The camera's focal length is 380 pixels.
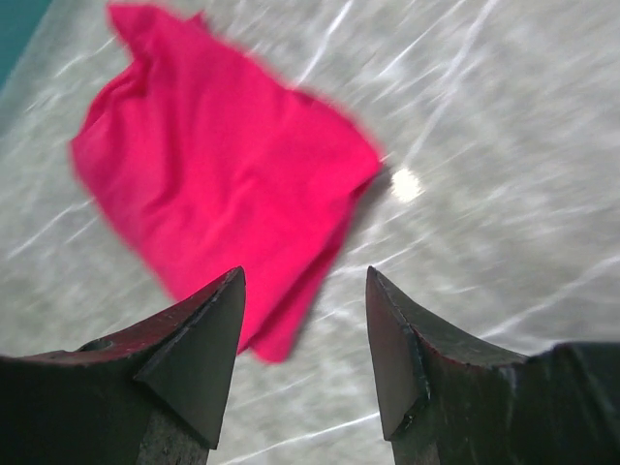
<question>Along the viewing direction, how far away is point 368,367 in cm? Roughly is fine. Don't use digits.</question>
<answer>twenty-eight centimetres</answer>
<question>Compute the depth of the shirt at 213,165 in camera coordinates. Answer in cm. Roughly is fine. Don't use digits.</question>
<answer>thirty centimetres</answer>
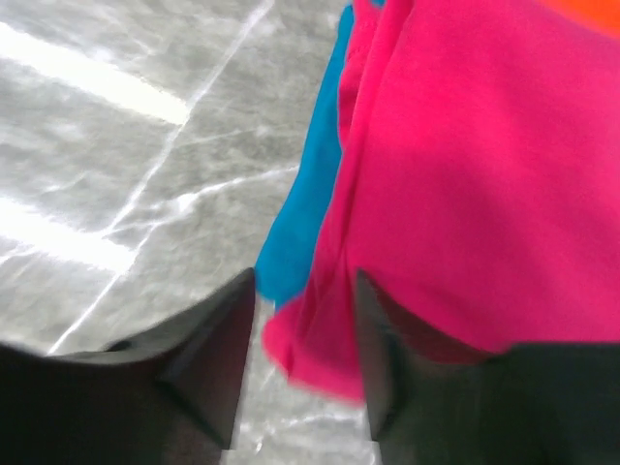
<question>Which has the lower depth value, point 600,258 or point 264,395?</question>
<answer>point 600,258</answer>
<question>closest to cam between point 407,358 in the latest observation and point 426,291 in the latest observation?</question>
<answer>point 407,358 in the latest observation</answer>
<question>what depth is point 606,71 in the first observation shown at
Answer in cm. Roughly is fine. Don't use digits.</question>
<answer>twenty-four centimetres</answer>
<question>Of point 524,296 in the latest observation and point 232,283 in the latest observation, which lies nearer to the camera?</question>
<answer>point 232,283 in the latest observation</answer>
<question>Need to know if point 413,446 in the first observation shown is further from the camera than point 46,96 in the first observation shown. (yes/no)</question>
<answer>no</answer>
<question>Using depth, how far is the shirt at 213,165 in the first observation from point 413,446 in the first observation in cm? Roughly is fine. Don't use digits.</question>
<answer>twenty-six centimetres</answer>
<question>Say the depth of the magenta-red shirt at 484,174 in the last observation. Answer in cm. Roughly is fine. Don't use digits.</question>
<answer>sixteen centimetres</answer>
